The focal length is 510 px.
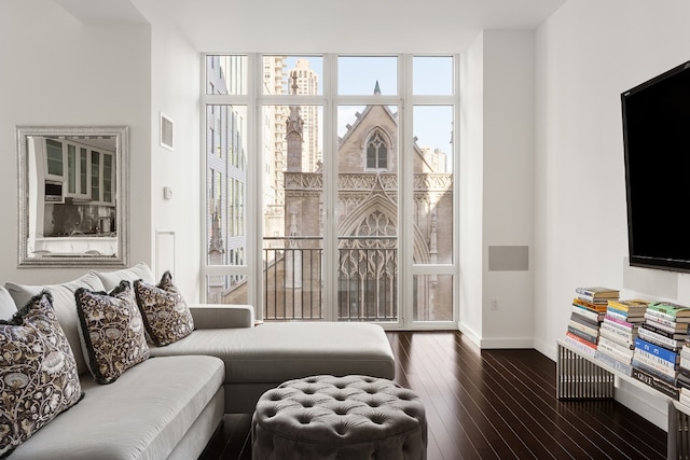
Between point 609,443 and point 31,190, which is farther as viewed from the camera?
point 31,190

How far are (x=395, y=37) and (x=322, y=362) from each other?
3.48m

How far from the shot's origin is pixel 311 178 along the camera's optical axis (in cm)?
574

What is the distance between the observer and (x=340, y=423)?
1.90m

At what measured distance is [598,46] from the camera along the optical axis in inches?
142

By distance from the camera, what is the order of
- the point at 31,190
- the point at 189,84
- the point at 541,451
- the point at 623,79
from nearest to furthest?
the point at 541,451 < the point at 623,79 < the point at 31,190 < the point at 189,84

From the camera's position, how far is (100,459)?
153cm

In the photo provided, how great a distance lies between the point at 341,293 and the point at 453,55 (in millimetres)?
2971

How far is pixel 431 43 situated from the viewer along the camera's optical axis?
5.21 m

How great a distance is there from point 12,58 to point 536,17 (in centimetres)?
447

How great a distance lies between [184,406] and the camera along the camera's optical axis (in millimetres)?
2084

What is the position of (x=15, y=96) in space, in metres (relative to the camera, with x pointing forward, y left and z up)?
(4.10, 2.67, 1.08)

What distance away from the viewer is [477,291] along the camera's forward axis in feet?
16.6

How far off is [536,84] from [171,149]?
3.48m

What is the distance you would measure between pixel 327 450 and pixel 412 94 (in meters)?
4.60

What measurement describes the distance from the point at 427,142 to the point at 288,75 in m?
1.75

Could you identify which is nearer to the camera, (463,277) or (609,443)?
(609,443)

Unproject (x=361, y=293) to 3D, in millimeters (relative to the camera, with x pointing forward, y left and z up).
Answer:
(5770, -190, -725)

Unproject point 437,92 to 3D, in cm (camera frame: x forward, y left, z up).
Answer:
(573, -104, 156)

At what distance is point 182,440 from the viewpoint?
2.12 metres

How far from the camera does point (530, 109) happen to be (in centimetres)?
486

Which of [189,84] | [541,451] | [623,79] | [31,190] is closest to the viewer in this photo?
[541,451]

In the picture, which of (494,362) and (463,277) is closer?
(494,362)
